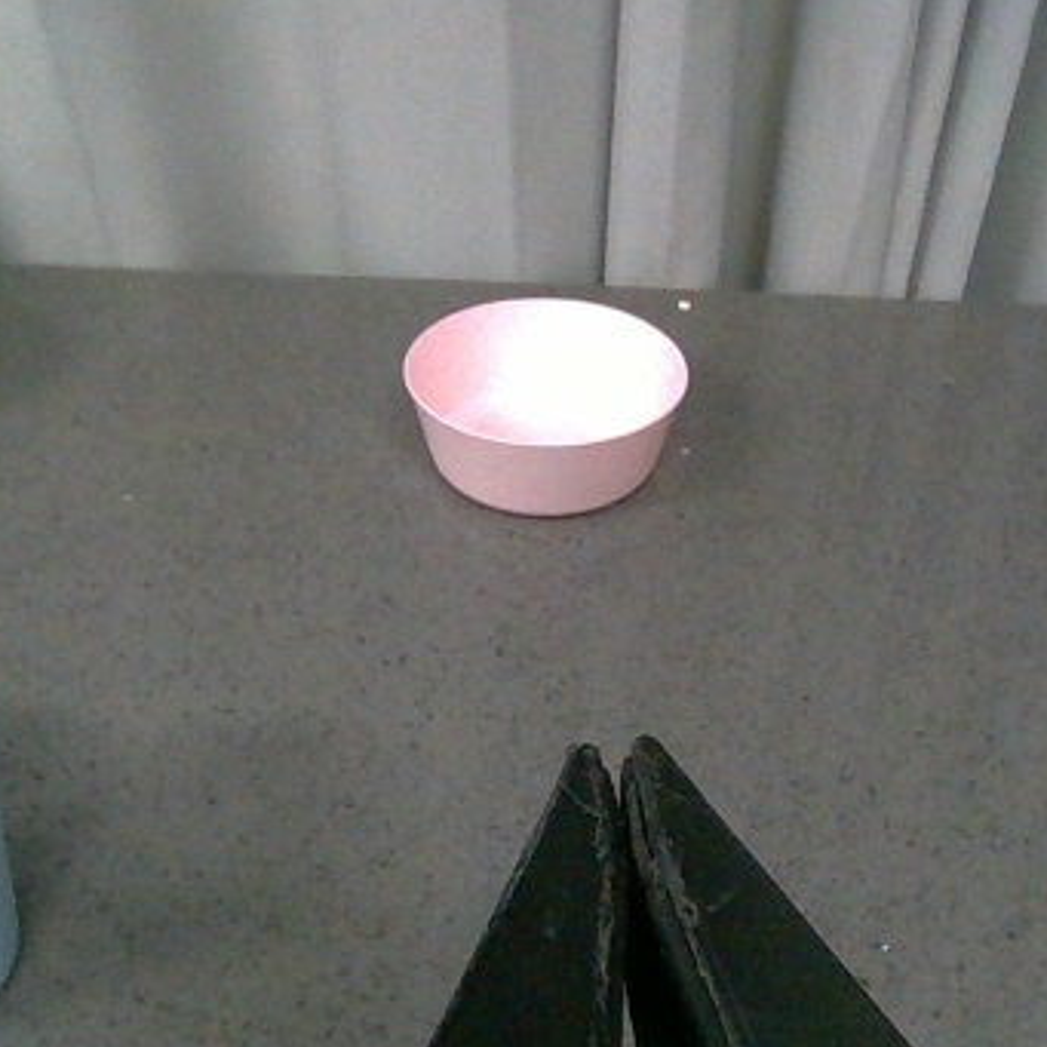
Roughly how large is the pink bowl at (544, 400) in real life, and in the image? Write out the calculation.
Physical size ~ 11.3 cm
Edge pixels: (419, 406), (677, 406)
Apparent size = 677 - 419 = 258 px
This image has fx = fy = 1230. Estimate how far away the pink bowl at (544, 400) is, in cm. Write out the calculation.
Depth = focal length * physical size / apparent size = 1230 * 11.3 / 258 = 53.9 cm
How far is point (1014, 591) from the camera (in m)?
0.483
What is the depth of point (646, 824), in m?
0.086
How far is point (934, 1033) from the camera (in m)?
0.327
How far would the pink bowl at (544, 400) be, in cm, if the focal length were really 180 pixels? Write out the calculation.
Depth = focal length * physical size / apparent size = 180 * 11.3 / 258 = 7.9 cm
